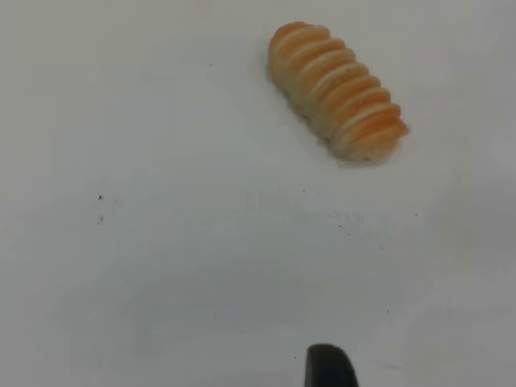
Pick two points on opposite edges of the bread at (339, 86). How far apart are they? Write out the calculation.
Physical size ~ 6.0 cm
Opposite edges: (306, 117), (363, 65)
Size in the image = sqrt((363 - 306)**2 + (117 - 65)**2) = 77 px
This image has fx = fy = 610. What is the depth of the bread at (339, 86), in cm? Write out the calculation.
Depth = focal length * physical size / size in the image = 610 * 6.0 / 77 = 47.5 cm
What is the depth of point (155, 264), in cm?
46.5
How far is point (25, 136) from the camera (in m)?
0.52
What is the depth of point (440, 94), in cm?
52.7
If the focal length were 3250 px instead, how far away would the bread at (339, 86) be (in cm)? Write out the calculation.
Depth = focal length * physical size / size in the image = 3250 * 6.0 / 77 = 253.2 cm
